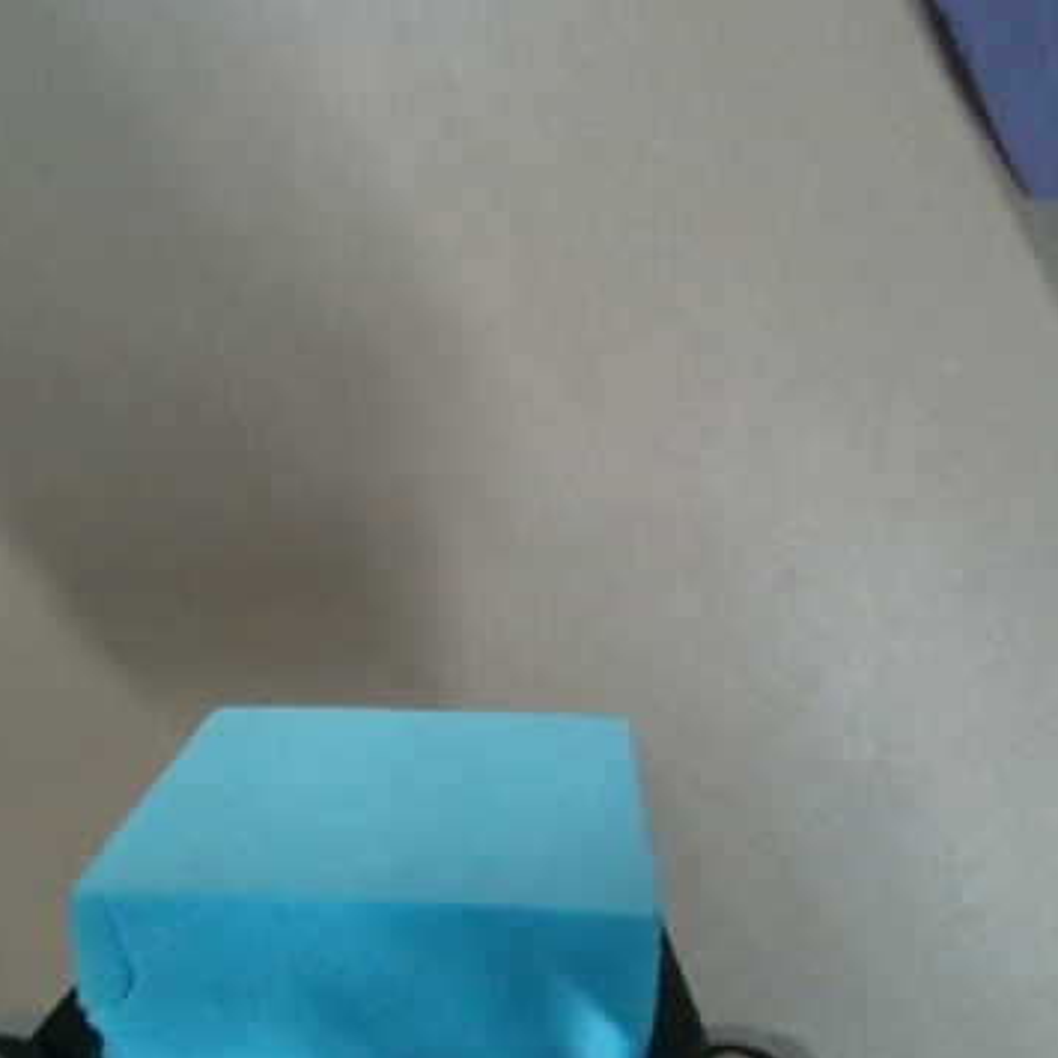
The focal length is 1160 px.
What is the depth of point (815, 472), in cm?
23.9
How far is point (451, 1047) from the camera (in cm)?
11.6
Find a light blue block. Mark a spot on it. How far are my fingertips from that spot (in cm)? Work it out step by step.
Where the fingertips would meet: at (399, 995), depth: about 16.4 cm
Light blue block: at (365, 934), depth: about 11.5 cm
Ahead = object depth - fingertip depth = 11.5 - 16.4 = -4.9 cm
Right of the fingertips: about 0.0 cm
Down from the fingertips: about -2.5 cm
Straight-line distance = sqrt(ahead^2 + right^2 + down^2) = sqrt((-4.9)^2 + 0.0^2 + (-2.5)^2) = 5.5 cm
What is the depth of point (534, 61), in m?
0.220
